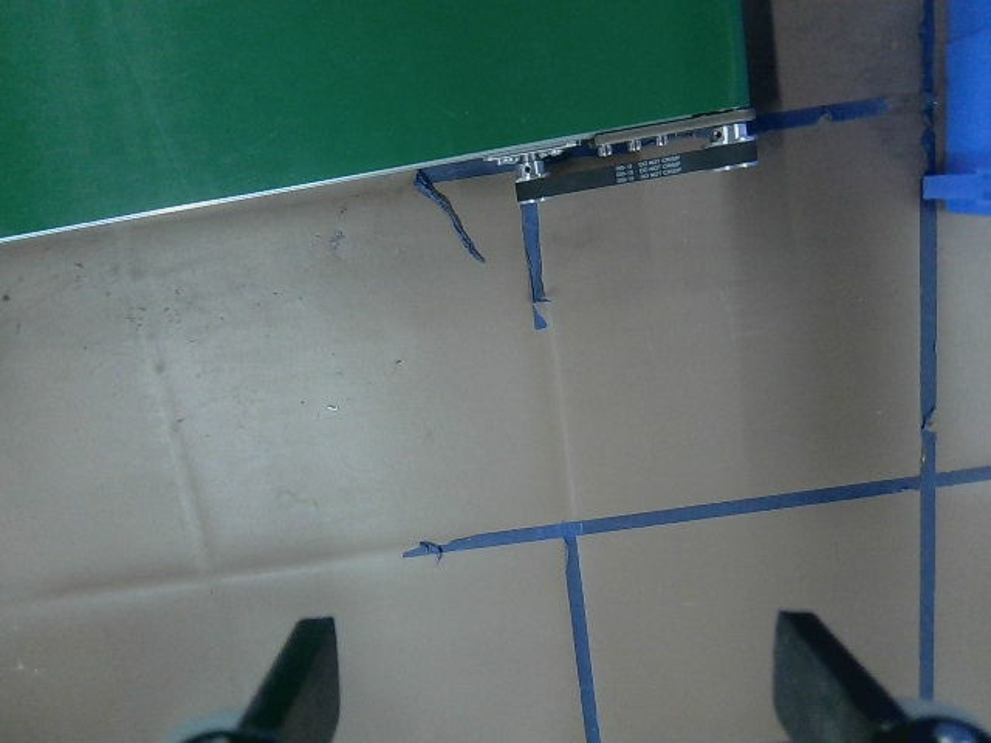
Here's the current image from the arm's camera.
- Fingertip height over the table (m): 0.303
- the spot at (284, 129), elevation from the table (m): 0.071
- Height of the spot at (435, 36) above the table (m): 0.068
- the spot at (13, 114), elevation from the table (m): 0.069
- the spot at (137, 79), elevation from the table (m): 0.069
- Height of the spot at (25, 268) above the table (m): 0.000
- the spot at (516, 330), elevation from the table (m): 0.000
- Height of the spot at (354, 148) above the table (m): 0.072
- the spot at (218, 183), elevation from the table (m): 0.073
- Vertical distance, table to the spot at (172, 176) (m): 0.073
